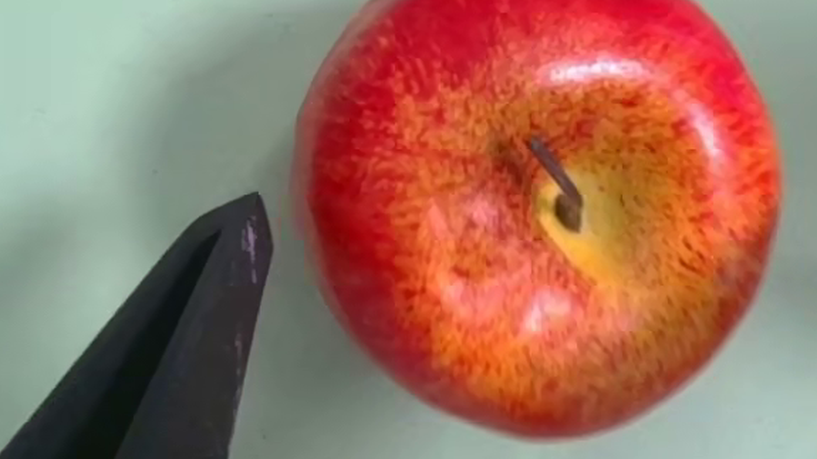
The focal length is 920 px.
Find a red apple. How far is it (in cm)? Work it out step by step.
Pixel: (534, 161)
Opposite edges: (337, 42), (734, 325)
Size in pixels = sqrt((734 - 337)**2 + (325 - 42)**2) = 488 px
Actual size ~ 7.1 cm
Depth = focal length * actual size / size in pixels = 920 * 7.1 / 488 = 13.4 cm
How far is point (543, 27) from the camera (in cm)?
12.1
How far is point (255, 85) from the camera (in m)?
0.181
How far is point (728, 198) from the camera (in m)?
0.132
